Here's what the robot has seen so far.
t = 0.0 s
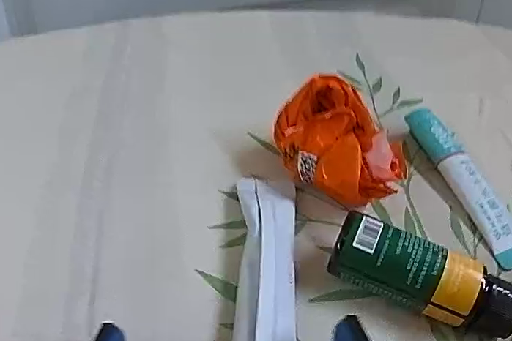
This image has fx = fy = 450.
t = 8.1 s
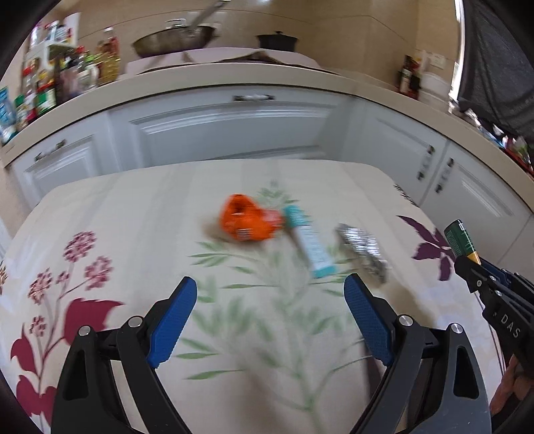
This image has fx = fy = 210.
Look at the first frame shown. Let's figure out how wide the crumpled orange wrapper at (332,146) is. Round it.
Approx. 4 cm.
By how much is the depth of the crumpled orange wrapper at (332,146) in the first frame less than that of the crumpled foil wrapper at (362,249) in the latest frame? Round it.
3 cm.
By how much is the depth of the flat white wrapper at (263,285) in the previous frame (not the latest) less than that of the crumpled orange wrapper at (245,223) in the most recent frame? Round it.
5 cm.
